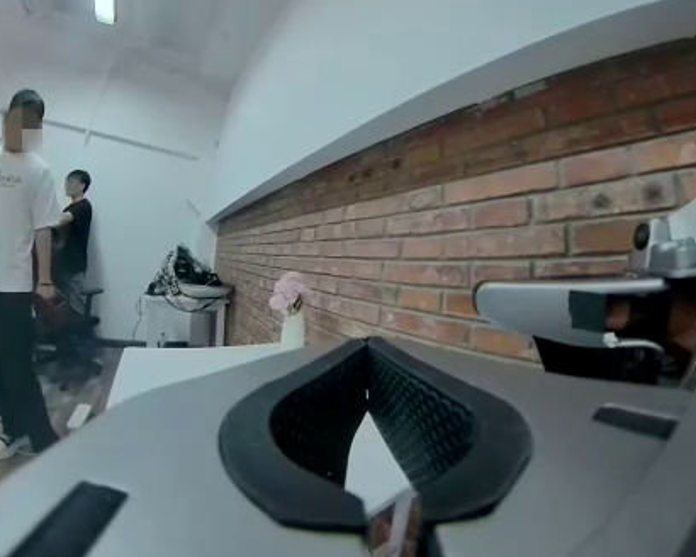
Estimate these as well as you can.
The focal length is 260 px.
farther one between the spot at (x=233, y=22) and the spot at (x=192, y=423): the spot at (x=233, y=22)
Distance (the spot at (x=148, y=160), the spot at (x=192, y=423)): 3183 mm
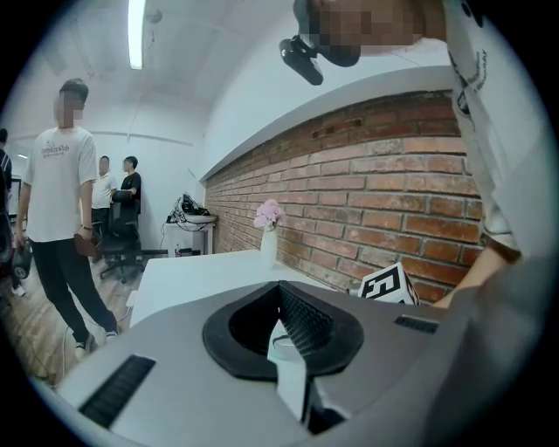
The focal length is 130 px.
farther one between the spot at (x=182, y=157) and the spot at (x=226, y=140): the spot at (x=182, y=157)
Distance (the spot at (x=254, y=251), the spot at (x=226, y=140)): 971 mm
